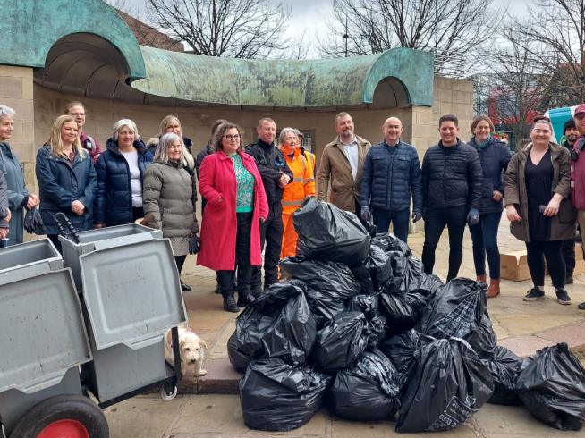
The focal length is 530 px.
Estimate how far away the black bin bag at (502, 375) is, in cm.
330.3
